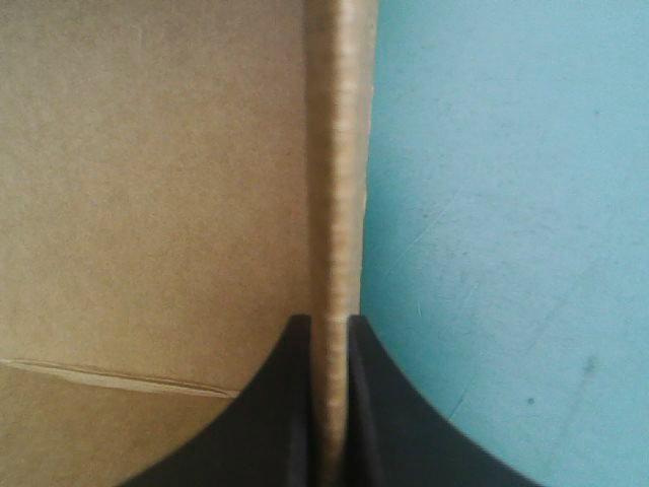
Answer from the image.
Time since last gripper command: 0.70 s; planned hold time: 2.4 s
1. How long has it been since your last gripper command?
It has been 0.70 s since my last gripper command.
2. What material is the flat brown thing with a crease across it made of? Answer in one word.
Cardboard
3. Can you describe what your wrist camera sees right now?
A brown cardboard edge runs vertically through the middle of the view, with a flat cardboard panel to its left and a scuffed light blue surface to its right. The dark, blurry tips of the gripper are at the bottom, on either side of the edge. A crease or seam crosses the cardboard at the lower left.
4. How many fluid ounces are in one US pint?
16 US fluid ounces
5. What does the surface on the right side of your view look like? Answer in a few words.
Scuffed light blue surface
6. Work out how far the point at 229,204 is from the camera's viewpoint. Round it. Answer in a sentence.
Seen from the camera, the point at 229,204 lies at a depth of 6 inches.
